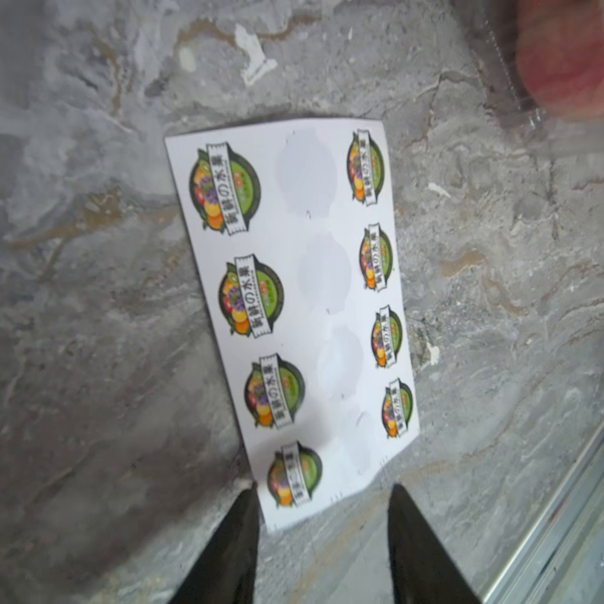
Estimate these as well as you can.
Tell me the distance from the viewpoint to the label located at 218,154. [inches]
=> 3.7 in
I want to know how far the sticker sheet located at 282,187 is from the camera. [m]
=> 0.106 m
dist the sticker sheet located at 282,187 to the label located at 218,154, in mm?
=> 20 mm
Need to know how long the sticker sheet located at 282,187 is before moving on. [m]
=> 0.129 m
